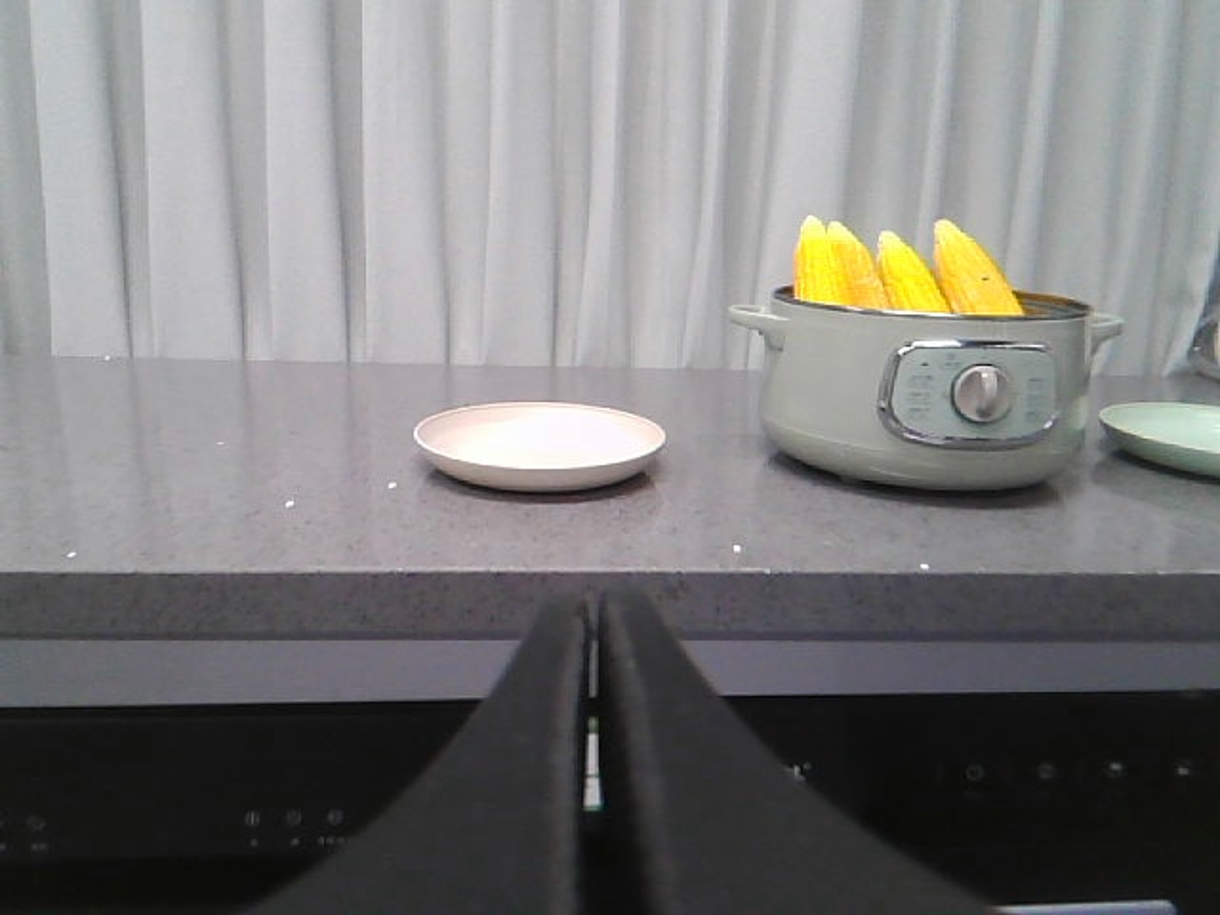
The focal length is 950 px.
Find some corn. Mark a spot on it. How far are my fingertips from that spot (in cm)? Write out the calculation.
Where the fingertips would meet: pixel (591, 653), depth ~ 12.0 cm
Corn: pixel (976, 286), depth ~ 77.8 cm
Forward = object depth - fingertip depth = 77.8 - 12.0 = 65.8 cm
Right of the fingertips ~ 31.5 cm
Down from the fingertips ~ -13.6 cm
Straight-line distance = sqrt(forward**2 + right**2 + down**2) = sqrt(65.8**2 + 31.5**2 + (-13.6)**2) = 74.2 cm
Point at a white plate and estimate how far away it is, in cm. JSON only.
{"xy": [502, 447], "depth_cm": 76.5}
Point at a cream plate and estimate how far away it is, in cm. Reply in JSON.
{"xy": [1167, 443], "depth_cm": 75.1}
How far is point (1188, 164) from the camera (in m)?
1.152
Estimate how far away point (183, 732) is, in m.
0.556
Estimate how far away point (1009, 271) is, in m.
1.156
